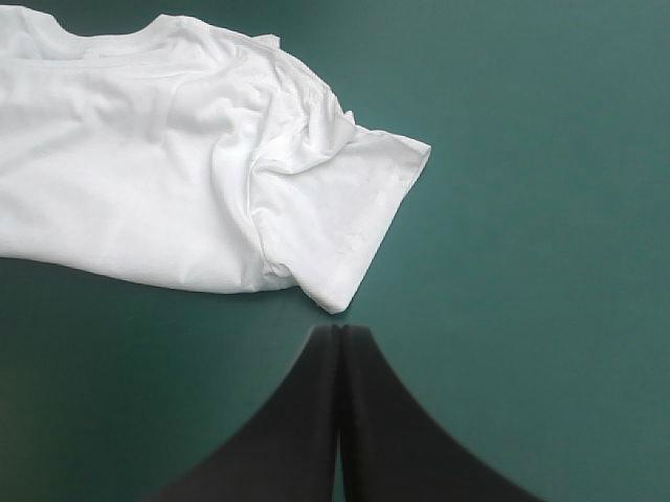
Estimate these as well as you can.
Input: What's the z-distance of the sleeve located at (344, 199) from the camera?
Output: It's 464 mm away.
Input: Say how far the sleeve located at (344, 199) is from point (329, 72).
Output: About 144 mm apart.
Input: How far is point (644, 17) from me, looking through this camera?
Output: I'd say 559 mm.
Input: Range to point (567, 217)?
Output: Approximately 461 mm.
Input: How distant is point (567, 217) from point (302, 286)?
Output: Straight line: 243 mm.
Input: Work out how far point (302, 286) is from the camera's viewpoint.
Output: Estimated at 429 mm.
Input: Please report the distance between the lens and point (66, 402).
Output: Depth: 391 mm.
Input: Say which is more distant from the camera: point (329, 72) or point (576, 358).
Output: Point (329, 72) is further away.
